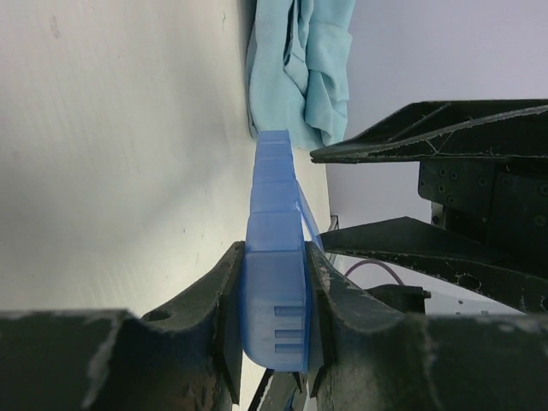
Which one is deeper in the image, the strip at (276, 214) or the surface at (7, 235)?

strip at (276, 214)

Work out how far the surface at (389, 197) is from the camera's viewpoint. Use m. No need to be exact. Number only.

0.69

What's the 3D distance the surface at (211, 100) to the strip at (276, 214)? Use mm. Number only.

133

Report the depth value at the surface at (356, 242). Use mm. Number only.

179

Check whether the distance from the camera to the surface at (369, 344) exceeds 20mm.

yes

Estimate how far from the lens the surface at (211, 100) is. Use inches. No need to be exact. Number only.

9

